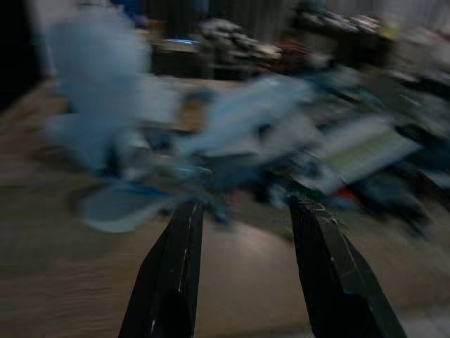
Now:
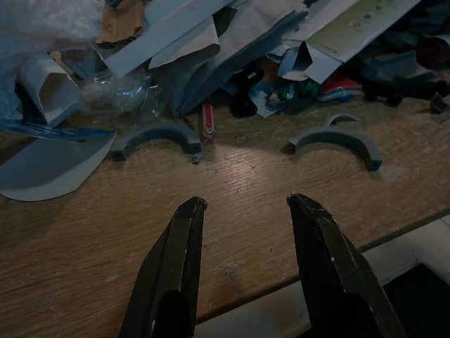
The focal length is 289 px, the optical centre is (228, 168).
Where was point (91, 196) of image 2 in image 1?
[144, 238]
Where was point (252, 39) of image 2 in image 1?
[281, 152]
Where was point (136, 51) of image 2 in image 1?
[198, 142]
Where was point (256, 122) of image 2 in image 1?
[272, 212]
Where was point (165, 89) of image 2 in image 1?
[211, 172]
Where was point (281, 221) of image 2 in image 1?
[273, 290]
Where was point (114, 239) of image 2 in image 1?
hidden
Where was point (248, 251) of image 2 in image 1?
[244, 306]
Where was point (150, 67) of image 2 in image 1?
[205, 155]
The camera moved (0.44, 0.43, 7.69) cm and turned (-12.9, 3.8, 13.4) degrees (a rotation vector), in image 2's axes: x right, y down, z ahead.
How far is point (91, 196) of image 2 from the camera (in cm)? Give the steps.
Same point in image 1: (144, 238)
Lens distortion: small
Corrected for the turn = (144, 238) rotated by (12.9, -3.8, -13.4) degrees = (137, 192)
Shift in x = 137 - 91 = 46 px
Pixels from centre = 137 - 228 = -91 px
Depth = (focal length × move right - pixels from centre × move ahead) / shift = (289 × 0.44 - (-91) × 7.69) / 46 = (127.16 - (-699.79)) / 46 = 826.95 / 46 = 18.0 cm
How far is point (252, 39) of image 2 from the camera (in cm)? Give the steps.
Same point in image 1: (281, 152)
Lens distortion: small
Corrected for the turn = (281, 152) rotated by (12.9, -3.8, -13.4) degrees = (250, 76)
Shift in y = 76 - 39 = 37 px
Pixels from centre = 76 - 168 = -92 px
Depth = (focal length × move down - pixels from centre × move ahead) / shift = (289 × 0.43 - (-92) × 7.69) / 37 = (124.27 - (-707.48)) / 37 = 831.75 / 37 = 22.5 cm
